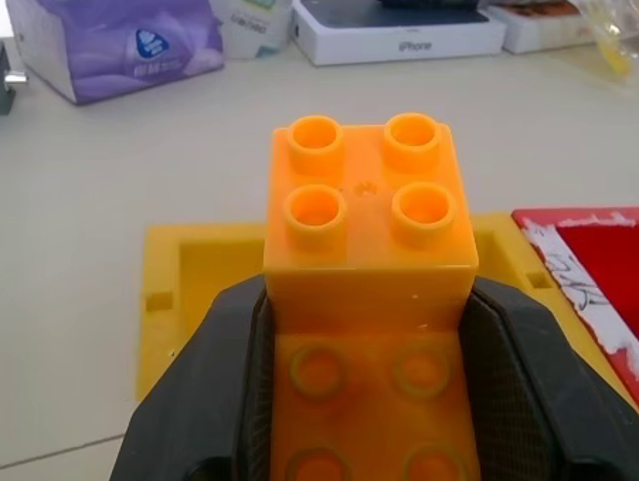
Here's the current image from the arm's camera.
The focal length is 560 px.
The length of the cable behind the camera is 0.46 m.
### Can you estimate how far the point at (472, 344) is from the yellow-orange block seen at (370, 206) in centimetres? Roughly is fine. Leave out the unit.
3

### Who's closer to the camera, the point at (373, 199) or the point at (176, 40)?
point at (373, 199)

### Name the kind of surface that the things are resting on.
A pale, off-white flat surface

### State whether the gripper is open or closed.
Closed around an object

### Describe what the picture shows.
Black gripper fingers hold an orange toy building block with round studs above a pale surface, with a yellow tray, a red object with a torn white edge, a purple package and white boxes around it.

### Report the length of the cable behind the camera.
The cable behind the camera is 0.46 m long.

